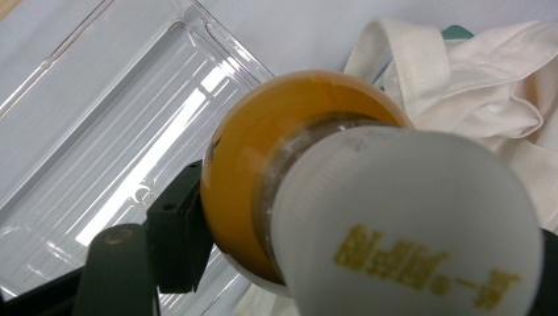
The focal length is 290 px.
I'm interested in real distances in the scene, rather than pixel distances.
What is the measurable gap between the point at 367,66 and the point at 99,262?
0.706ft

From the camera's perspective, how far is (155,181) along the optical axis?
0.234m

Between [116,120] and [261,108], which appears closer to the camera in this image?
[261,108]

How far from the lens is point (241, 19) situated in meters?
0.231

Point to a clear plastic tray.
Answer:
(99, 132)

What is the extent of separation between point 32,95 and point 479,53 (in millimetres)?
327

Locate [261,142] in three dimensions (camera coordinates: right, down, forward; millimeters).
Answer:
(-5, -4, 80)

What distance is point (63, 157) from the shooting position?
8.68 inches

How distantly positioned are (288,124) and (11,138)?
24.4 cm

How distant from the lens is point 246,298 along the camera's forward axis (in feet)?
0.827

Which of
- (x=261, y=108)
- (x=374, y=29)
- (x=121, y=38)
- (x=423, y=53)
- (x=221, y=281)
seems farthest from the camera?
(x=221, y=281)

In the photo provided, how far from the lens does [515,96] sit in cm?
23.7

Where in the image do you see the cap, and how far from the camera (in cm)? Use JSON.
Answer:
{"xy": [407, 231], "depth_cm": 4.6}

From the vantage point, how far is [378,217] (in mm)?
47

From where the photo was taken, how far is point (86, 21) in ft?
0.691

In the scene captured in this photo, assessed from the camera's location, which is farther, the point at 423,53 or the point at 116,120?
the point at 116,120

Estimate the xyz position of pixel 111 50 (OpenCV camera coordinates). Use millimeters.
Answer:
(-128, -82, 216)

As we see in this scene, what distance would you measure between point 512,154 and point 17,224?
16.65 inches

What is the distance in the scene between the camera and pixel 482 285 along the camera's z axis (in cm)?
4.6
